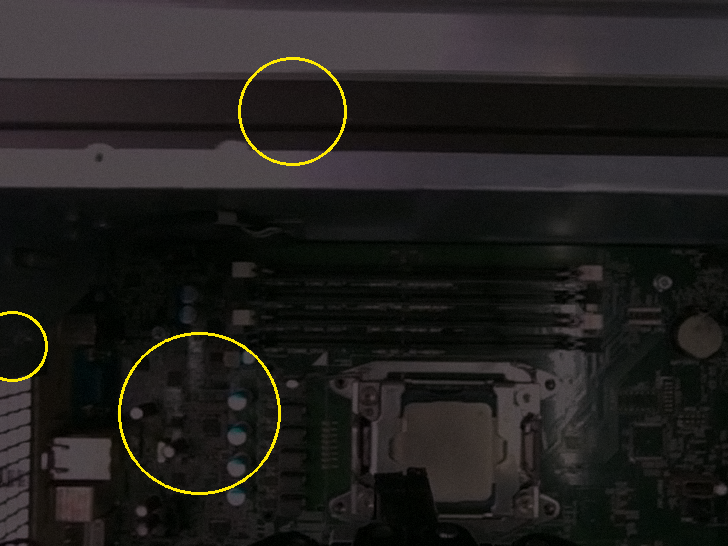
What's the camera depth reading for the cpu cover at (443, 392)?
0.23 m
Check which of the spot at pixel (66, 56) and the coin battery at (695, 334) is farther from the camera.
the spot at pixel (66, 56)
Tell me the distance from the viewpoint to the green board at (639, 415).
0.23 m
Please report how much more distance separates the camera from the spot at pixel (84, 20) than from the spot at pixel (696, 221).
0.09 m
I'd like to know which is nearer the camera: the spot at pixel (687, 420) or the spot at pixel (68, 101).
the spot at pixel (68, 101)
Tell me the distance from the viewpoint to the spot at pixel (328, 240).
0.23 m
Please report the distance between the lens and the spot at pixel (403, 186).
0.09 m
